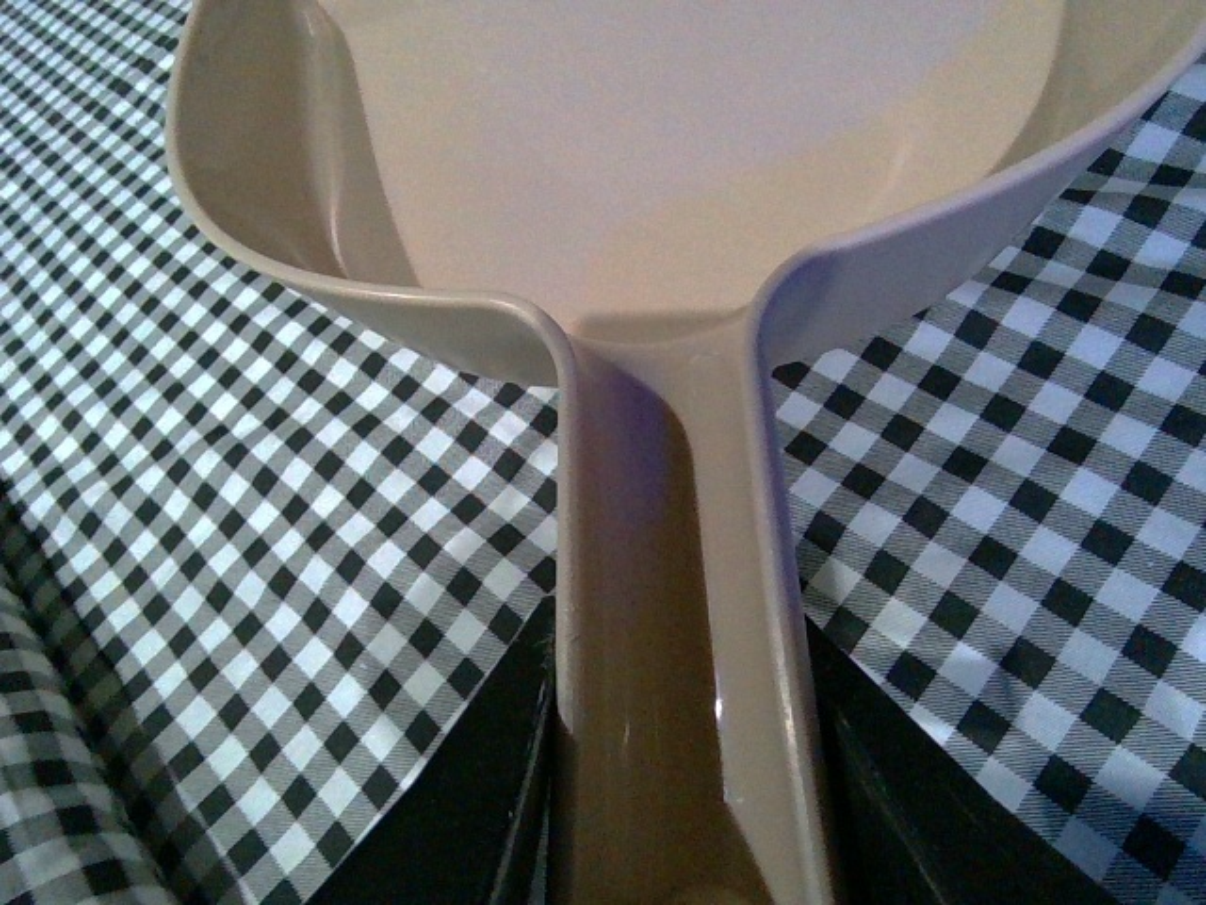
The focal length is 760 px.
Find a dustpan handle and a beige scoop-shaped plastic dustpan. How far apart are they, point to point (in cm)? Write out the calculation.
Dustpan handle: pixel (675, 583), depth: about 9.5 cm
Beige scoop-shaped plastic dustpan: pixel (643, 206), depth: about 18.0 cm
Gap in the image plane: about 7.7 cm
Depth gap = 18.0 - 9.5 = 8.5 cm
Straight-line distance = sqrt(gap in the image plane^2 + depth gap^2) = sqrt(7.7^2 + 8.5^2) = 11.5 cm
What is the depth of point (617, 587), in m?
0.090
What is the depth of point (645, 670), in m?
0.087
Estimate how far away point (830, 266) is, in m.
0.093
